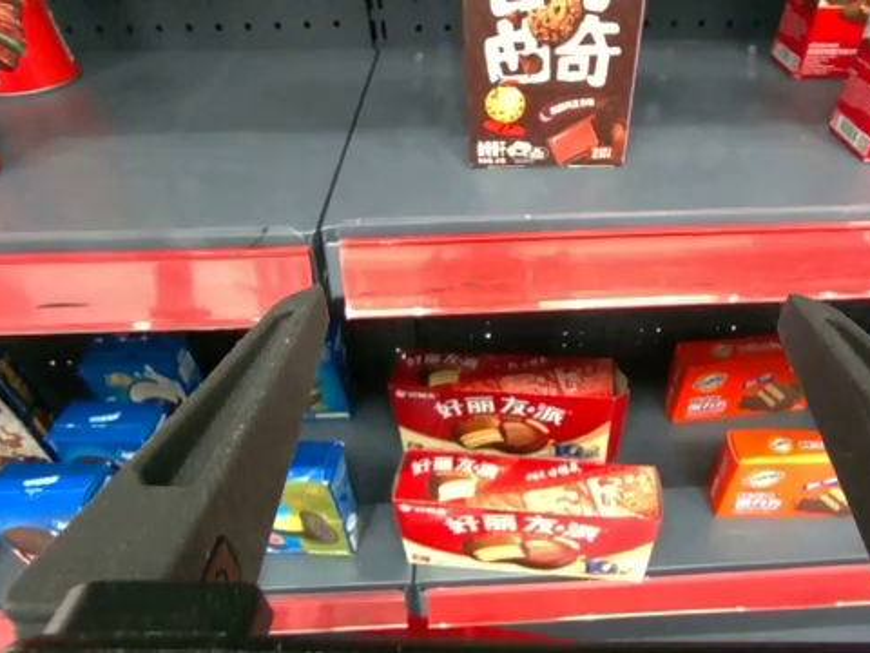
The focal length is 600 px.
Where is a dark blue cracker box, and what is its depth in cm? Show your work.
Position in the image: (102, 432)
Endpoints: (105, 461), (108, 401)
Apparent size = sqrt((108 - 105)^2 + (461 - 401)^2) = 60 px
Real size: about 6.2 cm
Depth = focal length * real size / apparent size = 600 * 6.2 / 60 = 62.0 cm
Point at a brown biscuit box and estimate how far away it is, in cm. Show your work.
Position in the image: (551, 48)
Endpoints: (468, 83), (633, 83)
Apparent size = 633 - 468 = 165 px
Real size: about 8.9 cm
Depth = focal length * real size / apparent size = 600 * 8.9 / 165 = 32.4 cm
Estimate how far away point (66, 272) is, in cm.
30.1
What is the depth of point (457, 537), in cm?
56.8
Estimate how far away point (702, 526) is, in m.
0.634
